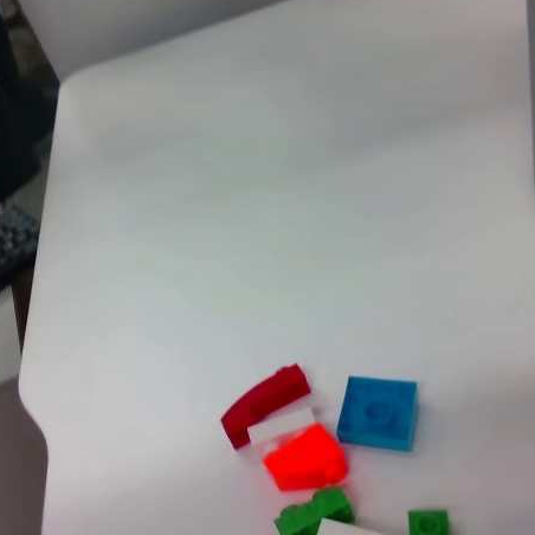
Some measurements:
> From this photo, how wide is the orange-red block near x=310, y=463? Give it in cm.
2.3 cm.
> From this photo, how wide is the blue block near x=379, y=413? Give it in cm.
3.3 cm.
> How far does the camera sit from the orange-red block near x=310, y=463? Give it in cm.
31.3 cm.
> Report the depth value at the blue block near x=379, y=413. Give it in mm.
325 mm.
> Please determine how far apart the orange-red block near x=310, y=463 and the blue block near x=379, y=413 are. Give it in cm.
4.0 cm.
